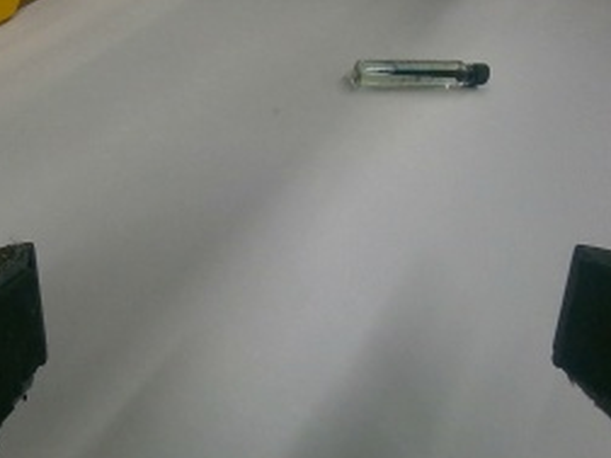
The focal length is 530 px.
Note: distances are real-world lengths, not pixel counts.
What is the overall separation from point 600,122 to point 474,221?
0.273 ft

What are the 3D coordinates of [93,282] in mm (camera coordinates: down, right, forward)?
(14, -57, 135)

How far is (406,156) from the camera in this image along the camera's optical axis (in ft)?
0.608

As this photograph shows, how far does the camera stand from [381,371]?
0.139m

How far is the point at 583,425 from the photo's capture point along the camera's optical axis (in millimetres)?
142

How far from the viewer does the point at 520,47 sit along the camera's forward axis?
0.774 ft

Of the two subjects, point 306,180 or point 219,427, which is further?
point 306,180

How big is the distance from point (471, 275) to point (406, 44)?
0.354 feet

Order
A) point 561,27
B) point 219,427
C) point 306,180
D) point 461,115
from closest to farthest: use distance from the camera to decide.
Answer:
point 219,427
point 306,180
point 461,115
point 561,27

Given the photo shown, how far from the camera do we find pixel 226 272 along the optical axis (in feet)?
0.477

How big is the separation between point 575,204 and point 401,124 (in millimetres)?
64

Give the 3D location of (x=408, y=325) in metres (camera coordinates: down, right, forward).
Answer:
(0.027, 0.028, 0.148)

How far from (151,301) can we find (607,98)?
200 mm

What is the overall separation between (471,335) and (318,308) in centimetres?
4.3

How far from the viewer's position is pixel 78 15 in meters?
0.194

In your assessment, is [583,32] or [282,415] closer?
[282,415]

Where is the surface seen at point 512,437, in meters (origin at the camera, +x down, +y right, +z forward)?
(0.052, 0.051, 0.136)

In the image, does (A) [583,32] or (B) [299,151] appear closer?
(B) [299,151]

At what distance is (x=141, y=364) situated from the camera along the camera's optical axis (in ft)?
0.414

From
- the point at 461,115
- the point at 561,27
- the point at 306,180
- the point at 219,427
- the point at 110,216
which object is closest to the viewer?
the point at 219,427

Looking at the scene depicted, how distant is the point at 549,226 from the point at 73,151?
15.4 cm

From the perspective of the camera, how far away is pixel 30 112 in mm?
163

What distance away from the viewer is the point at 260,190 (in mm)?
164
